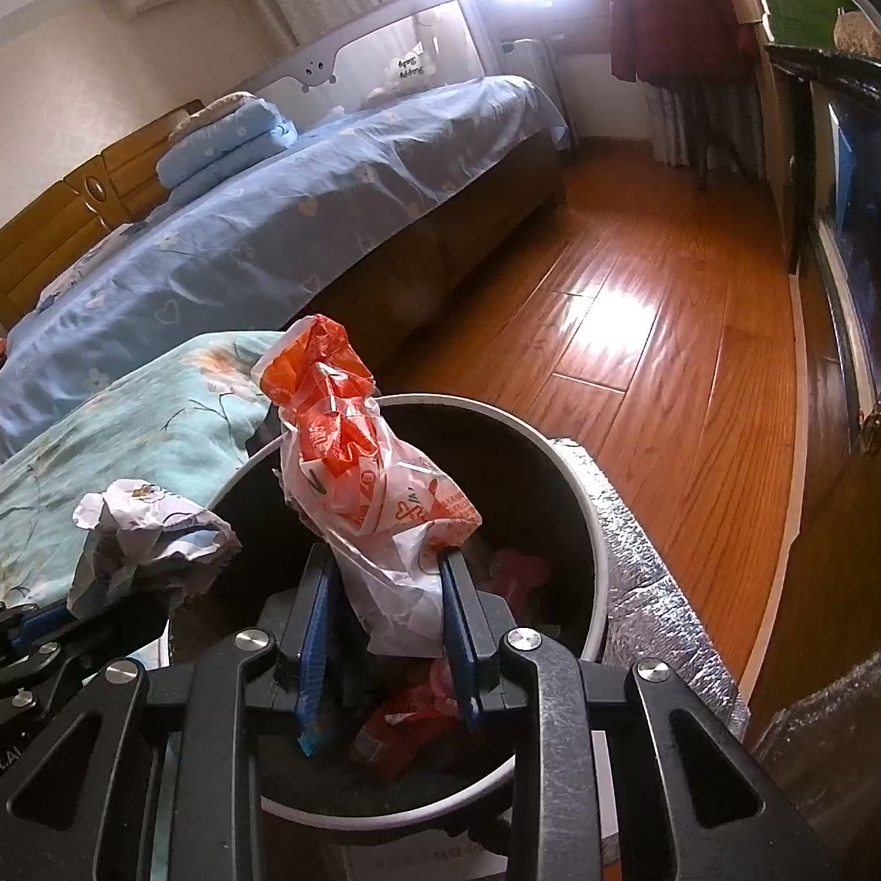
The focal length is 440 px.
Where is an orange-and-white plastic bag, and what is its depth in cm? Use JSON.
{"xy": [386, 509], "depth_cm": 11.1}
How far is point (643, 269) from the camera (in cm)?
94.9
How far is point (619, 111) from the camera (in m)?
1.44
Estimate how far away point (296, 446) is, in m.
0.12
